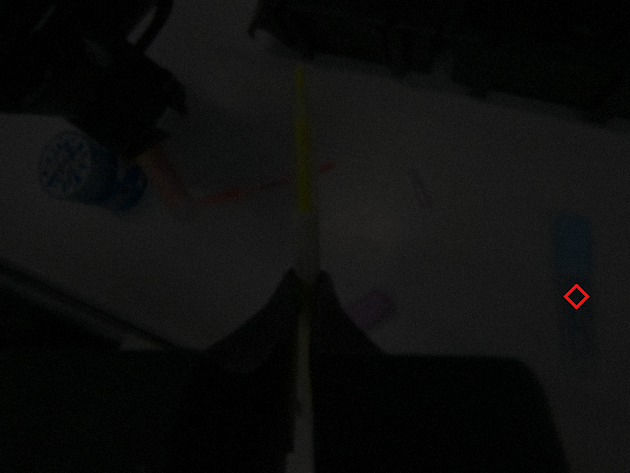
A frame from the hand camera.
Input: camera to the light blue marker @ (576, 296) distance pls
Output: 0.277 m
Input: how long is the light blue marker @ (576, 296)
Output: 0.119 m
